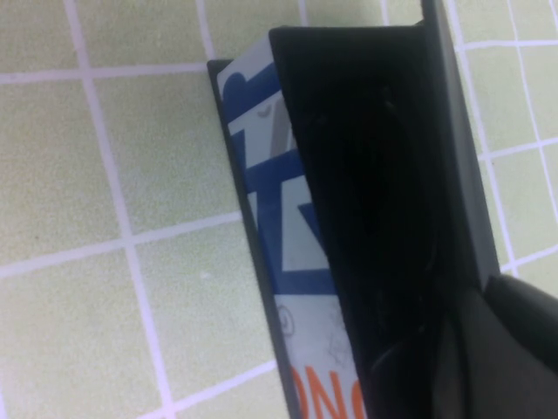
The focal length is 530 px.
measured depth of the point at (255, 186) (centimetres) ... 16.5
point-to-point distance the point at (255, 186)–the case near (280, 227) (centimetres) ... 1.8
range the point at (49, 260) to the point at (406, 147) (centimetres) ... 10.3
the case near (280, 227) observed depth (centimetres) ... 15.5
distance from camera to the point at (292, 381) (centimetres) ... 16.7
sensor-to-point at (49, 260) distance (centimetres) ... 14.1
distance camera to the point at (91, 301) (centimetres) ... 14.5
